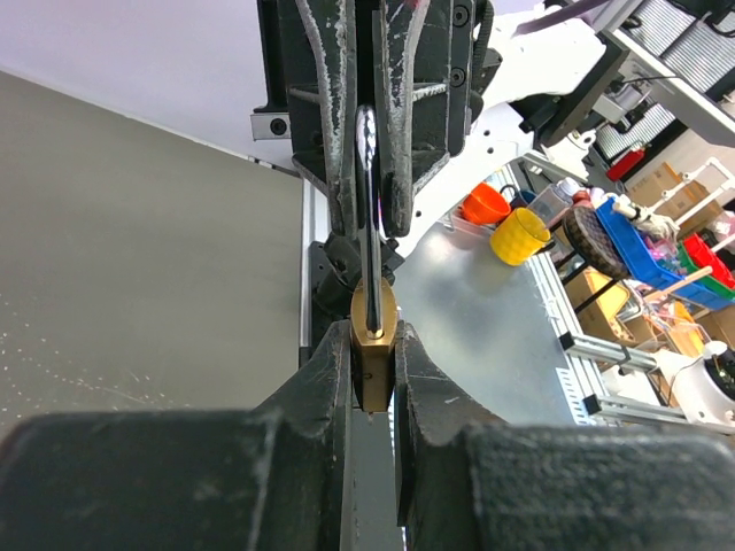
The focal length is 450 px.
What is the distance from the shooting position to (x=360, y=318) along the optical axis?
0.119m

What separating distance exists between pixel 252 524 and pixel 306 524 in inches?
0.97

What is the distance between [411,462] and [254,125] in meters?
0.142

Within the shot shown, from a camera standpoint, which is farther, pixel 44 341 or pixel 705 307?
pixel 705 307

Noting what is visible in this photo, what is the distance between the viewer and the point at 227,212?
0.626m

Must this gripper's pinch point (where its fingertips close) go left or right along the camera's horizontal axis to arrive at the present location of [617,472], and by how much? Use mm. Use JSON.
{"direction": "right", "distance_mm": 16}

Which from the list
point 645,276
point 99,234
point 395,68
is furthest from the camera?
point 645,276

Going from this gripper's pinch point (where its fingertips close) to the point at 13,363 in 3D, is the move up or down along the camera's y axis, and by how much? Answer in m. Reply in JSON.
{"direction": "down", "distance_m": 0.058}

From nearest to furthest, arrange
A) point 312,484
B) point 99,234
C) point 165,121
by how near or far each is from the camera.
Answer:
point 312,484 < point 99,234 < point 165,121

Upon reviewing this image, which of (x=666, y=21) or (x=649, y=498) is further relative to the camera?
(x=666, y=21)

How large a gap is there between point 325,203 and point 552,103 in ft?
1.301

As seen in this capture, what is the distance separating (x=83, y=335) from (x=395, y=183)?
45.6 centimetres

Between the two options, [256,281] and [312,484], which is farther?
[256,281]

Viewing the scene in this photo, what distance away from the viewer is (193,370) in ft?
1.537

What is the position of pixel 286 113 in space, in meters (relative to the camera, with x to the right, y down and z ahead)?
(-0.033, -0.062, 0.169)

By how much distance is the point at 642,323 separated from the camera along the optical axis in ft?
7.788

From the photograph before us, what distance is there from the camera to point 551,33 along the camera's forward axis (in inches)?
14.15

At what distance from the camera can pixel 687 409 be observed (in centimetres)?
84.0

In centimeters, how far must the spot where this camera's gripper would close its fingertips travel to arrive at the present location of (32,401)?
38.6

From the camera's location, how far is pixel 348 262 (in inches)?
19.92

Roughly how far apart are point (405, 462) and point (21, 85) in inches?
28.96

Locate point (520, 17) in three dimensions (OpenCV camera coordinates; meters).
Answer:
(0.114, -0.200, 0.344)

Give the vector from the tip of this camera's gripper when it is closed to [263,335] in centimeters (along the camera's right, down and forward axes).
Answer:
(-13.2, 5.2, 38.8)

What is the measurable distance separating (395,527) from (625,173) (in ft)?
14.837

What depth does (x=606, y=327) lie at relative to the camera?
2.148m

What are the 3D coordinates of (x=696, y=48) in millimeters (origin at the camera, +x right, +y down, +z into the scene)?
(2828, -1991, 3885)

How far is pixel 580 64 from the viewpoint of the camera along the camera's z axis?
15.43 inches
